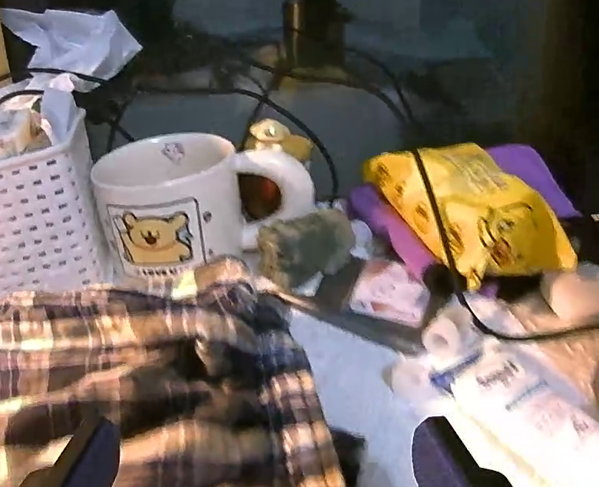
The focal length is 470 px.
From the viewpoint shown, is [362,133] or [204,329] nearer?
[204,329]

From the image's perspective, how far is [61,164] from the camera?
23.6 cm

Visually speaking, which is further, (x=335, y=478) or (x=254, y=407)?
(x=254, y=407)

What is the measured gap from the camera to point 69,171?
24.3 centimetres

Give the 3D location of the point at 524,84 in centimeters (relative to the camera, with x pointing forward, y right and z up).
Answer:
(48.5, 26.3, 19.1)

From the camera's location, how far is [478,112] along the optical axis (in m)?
0.471

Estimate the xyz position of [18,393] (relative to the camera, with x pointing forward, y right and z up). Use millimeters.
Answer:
(166, -119, -61)

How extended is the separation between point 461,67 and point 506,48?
0.076 metres

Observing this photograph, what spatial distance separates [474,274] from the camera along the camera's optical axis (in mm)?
256

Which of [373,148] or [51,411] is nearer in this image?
[51,411]

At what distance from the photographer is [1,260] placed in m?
0.245

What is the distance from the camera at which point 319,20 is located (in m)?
0.381

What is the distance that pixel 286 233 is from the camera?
0.906 ft

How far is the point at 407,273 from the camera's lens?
0.975ft

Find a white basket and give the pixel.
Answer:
(17, 220)

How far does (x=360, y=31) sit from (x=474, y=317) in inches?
10.83

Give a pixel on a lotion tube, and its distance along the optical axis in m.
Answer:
(524, 412), 0.187 m

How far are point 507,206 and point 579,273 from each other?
0.071 m

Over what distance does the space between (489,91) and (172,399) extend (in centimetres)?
46.1

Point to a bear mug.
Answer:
[170,212]
